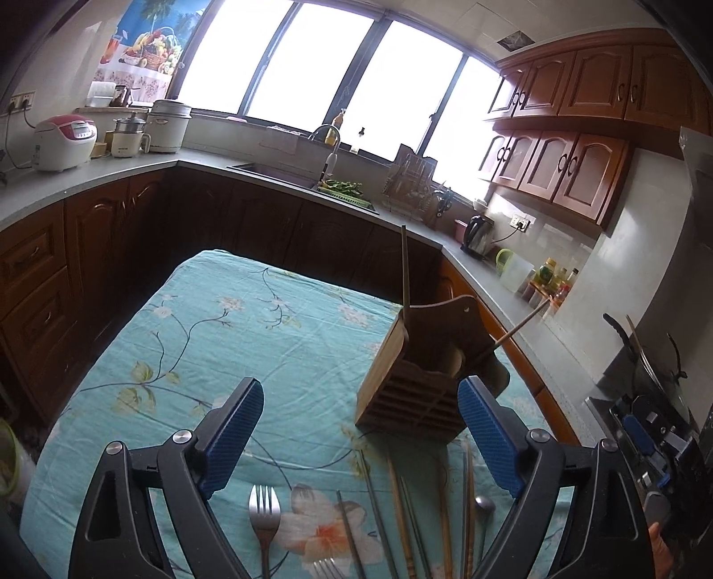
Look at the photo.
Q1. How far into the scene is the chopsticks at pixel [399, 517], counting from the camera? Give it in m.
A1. 0.199m

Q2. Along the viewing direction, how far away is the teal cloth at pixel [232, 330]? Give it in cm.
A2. 35.2cm

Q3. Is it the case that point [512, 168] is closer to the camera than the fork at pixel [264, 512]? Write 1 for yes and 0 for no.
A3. 0

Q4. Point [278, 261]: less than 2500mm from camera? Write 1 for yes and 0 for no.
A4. 1

